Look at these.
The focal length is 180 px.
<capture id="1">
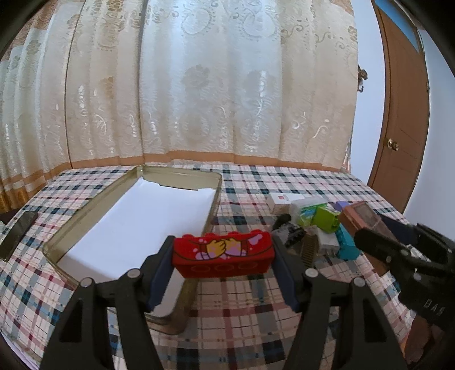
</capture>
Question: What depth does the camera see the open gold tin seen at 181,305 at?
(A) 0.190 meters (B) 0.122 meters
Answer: (B) 0.122 meters

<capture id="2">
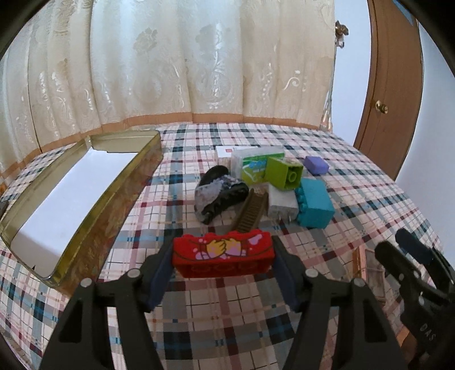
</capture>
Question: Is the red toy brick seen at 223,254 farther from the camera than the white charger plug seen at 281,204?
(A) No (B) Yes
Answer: (A) No

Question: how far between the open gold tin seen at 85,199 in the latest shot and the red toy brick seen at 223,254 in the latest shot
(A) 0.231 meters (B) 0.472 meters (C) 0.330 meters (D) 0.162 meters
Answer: (A) 0.231 meters

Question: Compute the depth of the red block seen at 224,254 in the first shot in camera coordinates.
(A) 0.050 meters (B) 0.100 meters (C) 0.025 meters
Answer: (B) 0.100 meters

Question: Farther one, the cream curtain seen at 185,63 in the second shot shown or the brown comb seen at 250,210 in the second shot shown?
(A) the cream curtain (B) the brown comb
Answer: (A) the cream curtain

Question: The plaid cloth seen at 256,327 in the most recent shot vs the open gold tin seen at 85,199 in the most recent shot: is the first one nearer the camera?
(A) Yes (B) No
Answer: (A) Yes

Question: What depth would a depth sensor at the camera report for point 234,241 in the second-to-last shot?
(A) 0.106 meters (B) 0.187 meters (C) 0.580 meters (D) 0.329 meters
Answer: (A) 0.106 meters

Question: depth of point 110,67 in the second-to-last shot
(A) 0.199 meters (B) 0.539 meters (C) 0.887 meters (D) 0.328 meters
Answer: (D) 0.328 meters

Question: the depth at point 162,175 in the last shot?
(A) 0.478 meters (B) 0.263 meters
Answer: (B) 0.263 meters

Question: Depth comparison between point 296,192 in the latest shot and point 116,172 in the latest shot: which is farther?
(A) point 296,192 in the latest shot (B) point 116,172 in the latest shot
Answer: (B) point 116,172 in the latest shot

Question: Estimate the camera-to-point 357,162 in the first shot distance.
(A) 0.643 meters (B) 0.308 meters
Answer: (A) 0.643 meters

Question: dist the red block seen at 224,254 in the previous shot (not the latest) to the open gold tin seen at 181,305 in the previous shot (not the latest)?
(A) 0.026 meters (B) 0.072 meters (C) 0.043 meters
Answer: (B) 0.072 meters

